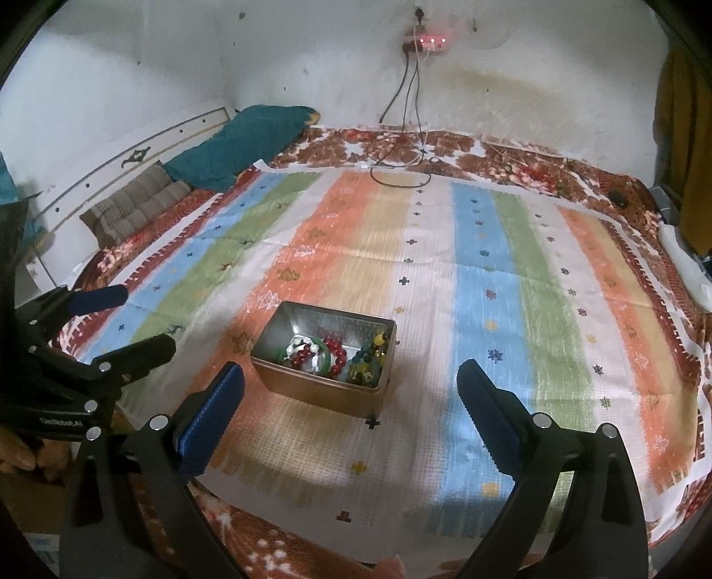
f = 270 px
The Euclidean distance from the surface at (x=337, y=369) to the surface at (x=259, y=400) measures 10.3 cm.
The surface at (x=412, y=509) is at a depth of 19.1 cm.
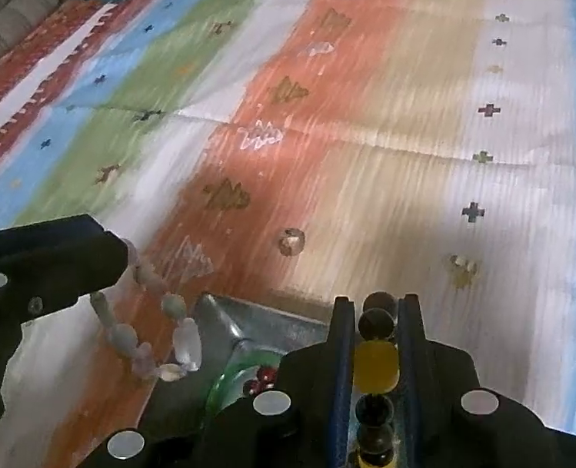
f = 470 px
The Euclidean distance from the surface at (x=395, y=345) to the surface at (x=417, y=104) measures 33.3 cm.
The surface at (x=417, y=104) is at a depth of 39.9 cm.
